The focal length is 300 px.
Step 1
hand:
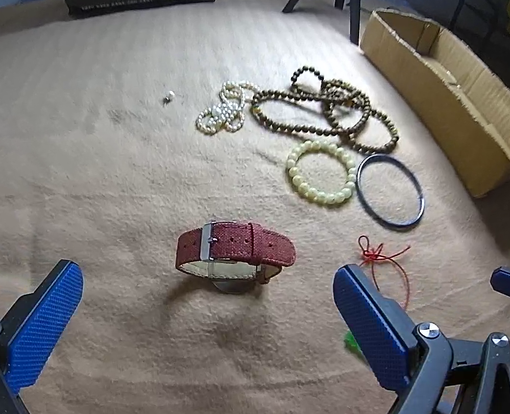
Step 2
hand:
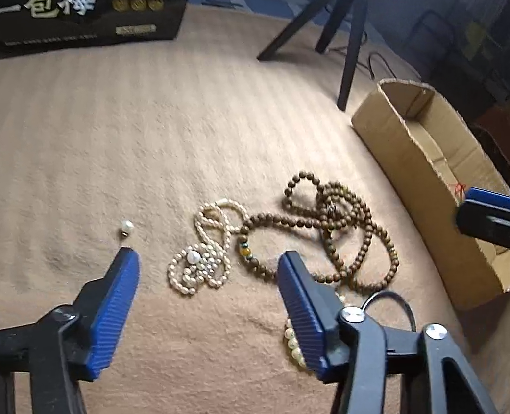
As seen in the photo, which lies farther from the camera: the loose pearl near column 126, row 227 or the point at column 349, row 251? The point at column 349, row 251
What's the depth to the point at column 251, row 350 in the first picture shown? 6.5 inches
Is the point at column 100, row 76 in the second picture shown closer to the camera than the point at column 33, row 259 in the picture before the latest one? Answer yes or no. No
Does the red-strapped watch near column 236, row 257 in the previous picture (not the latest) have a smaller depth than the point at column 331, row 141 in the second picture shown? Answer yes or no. Yes
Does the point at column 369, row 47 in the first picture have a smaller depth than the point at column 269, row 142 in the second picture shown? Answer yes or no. No
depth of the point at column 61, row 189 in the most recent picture 7.1 inches
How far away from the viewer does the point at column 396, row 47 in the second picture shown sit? 63.4 inches
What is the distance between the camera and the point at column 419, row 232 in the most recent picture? 11.2 inches
